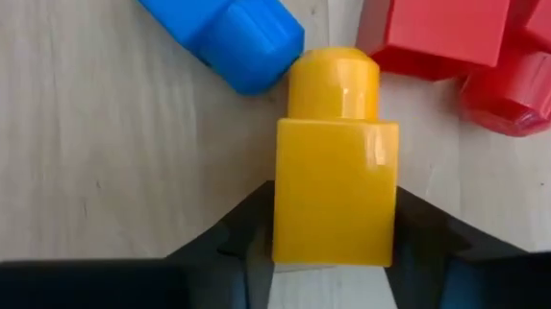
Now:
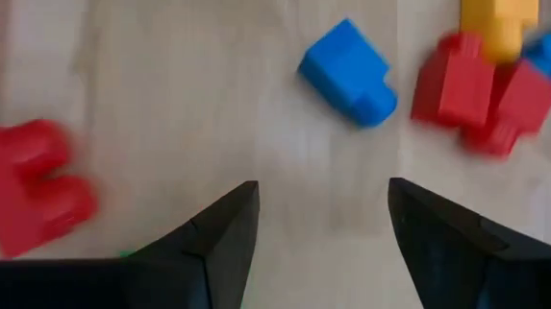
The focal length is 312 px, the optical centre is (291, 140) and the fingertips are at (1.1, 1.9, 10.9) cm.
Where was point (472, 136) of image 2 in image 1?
[469, 88]
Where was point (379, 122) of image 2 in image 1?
[271, 82]
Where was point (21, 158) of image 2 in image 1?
out of view
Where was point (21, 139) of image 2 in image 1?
out of view
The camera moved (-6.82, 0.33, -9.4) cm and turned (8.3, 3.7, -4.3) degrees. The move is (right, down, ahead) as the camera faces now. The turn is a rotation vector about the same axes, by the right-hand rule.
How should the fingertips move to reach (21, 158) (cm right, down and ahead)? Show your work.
In image 1: out of view, so can't triangulate
Estimated depth ≈ 14.8 cm
Right of the camera ≈ -13.0 cm
Down from the camera ≈ 0.9 cm
Offset = (right, down, depth) - fingertips = (-13.0, 0.9, 14.8) - (1.1, 1.9, 10.9) = (-14.1, -1.0, 3.9) cm
Would closing now pinch that exact spot? no
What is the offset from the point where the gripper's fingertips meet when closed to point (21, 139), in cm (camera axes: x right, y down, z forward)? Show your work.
In image 1: out of view, so can't triangulate
Estimated depth ≈ 14.9 cm
Right of the camera ≈ -13.1 cm
Down from the camera ≈ 0.0 cm
Offset = (right, down, depth) - fingertips = (-13.1, 0.0, 14.9) - (1.1, 1.9, 10.9) = (-14.2, -1.9, 4.0) cm
Would closing now pinch that exact spot? no
